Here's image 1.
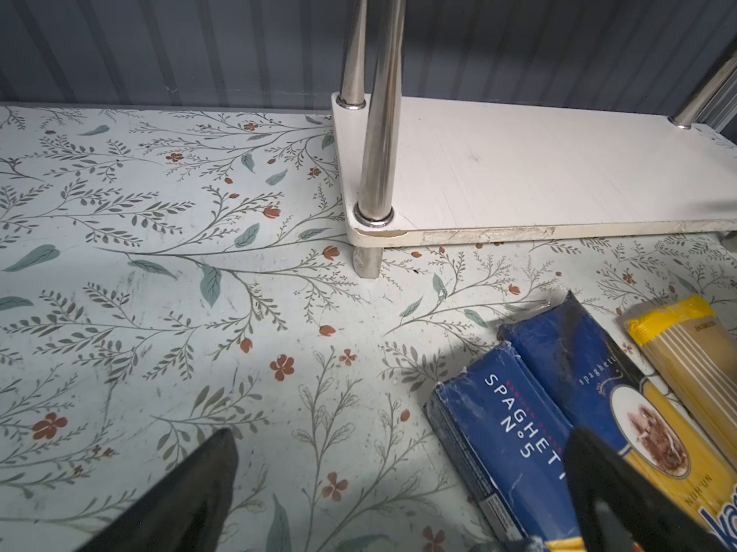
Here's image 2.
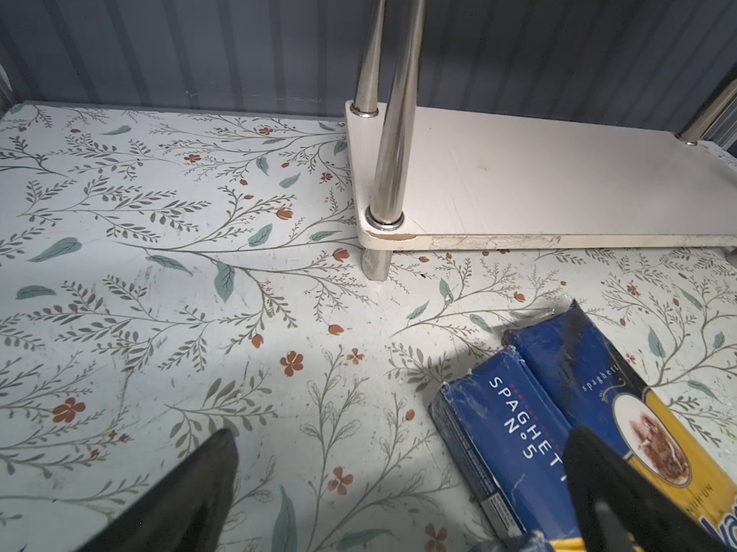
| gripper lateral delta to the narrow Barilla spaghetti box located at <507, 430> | right: 2.5 inches |
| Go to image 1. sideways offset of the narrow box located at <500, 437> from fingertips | right: 2.3 inches |
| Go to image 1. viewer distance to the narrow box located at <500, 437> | 7.5 inches |
